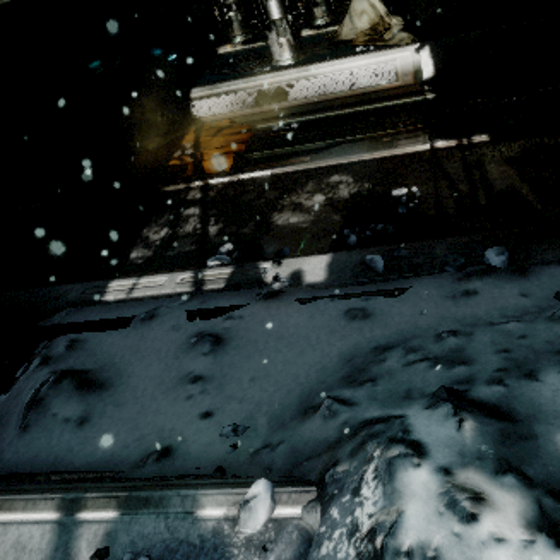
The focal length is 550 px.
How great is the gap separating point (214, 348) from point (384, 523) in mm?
1812

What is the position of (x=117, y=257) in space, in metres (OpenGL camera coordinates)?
(-1.26, 0.21, -4.49)

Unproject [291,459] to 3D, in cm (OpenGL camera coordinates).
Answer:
(6, -64, -213)

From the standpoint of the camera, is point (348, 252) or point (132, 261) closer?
point (348, 252)

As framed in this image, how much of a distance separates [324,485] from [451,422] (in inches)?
17.2

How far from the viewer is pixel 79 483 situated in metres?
2.30

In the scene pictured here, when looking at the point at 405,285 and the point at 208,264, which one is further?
the point at 208,264

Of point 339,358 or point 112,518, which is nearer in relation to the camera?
point 112,518

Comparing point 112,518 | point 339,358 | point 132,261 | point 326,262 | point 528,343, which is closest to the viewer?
point 112,518

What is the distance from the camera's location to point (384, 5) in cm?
663

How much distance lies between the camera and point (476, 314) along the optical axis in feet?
8.77

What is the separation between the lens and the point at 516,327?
2393 millimetres

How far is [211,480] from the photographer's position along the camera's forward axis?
2.10m

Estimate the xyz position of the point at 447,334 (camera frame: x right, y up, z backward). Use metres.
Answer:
(0.77, -0.24, -2.48)

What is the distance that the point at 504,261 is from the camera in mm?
2900

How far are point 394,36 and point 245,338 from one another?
4.78 meters

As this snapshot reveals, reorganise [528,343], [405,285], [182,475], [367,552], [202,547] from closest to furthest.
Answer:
[367,552], [202,547], [528,343], [182,475], [405,285]

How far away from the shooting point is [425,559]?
1298 mm

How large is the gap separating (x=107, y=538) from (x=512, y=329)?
1.74 meters

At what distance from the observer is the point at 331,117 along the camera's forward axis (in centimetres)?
586

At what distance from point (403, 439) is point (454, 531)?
322 mm

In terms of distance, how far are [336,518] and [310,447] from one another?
0.47 meters

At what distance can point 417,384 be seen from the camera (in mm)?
2179
